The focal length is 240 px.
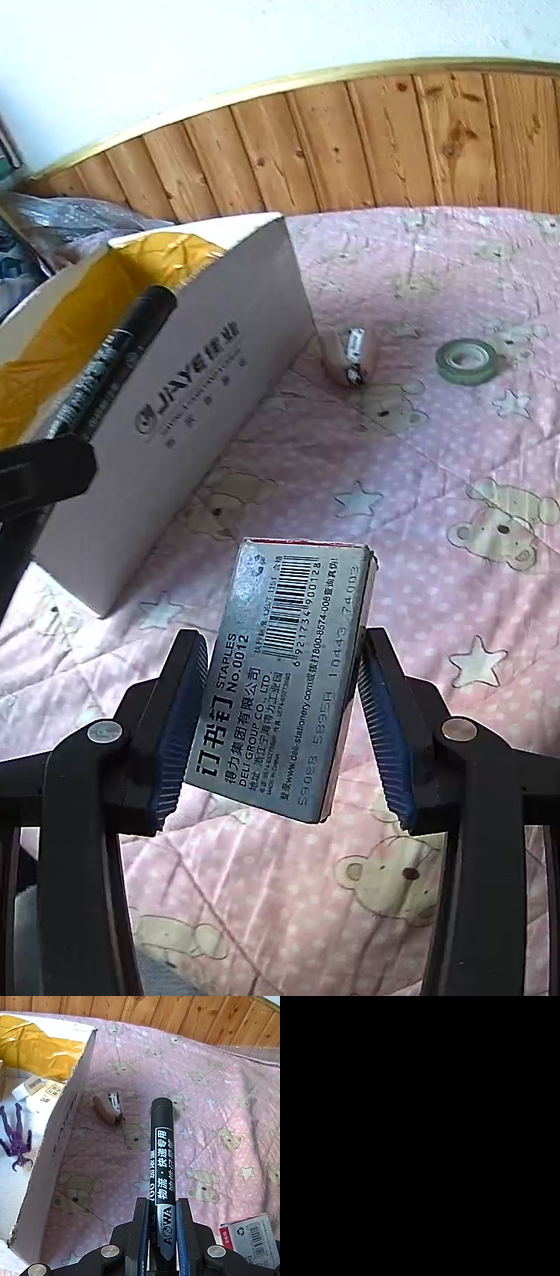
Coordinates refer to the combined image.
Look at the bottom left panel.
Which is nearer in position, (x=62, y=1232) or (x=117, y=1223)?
(x=62, y=1232)

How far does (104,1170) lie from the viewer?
12.12 inches

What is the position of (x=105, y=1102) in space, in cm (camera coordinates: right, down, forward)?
(-5.4, -5.2, 36.6)

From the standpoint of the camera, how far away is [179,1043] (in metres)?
0.648

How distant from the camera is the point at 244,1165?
1.240ft

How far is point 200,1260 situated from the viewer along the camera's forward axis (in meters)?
0.070

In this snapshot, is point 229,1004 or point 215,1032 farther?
point 215,1032

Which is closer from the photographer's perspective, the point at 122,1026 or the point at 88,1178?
the point at 88,1178

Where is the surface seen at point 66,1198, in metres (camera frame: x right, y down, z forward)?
(-0.088, 0.073, 0.267)

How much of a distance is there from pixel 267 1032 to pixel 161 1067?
464mm

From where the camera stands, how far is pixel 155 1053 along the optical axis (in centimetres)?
56.7

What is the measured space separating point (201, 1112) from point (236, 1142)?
0.295 ft

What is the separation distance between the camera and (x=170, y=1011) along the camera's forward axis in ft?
2.080

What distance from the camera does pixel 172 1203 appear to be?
11.3 cm

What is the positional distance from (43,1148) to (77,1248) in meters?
0.125

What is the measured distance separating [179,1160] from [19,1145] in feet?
0.754

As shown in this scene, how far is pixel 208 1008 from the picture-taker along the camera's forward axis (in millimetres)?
626
